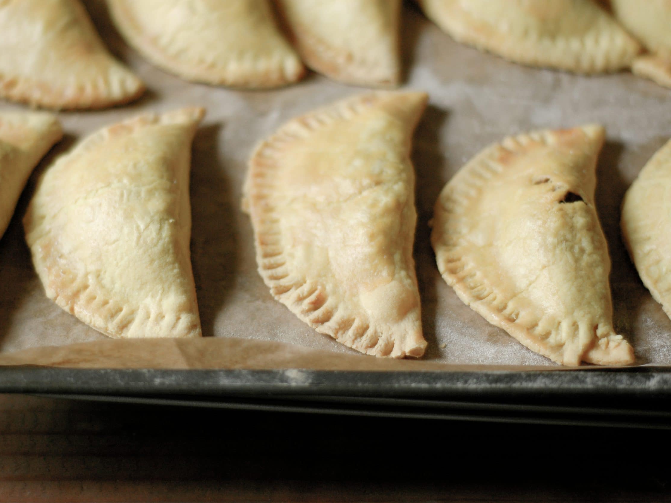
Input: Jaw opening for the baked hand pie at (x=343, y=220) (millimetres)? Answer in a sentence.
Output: The baked hand pie at (x=343, y=220) is approximately 68 mm in width.
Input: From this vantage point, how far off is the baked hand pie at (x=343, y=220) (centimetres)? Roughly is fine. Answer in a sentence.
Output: The distance between the lens and the baked hand pie at (x=343, y=220) is 37 cm.
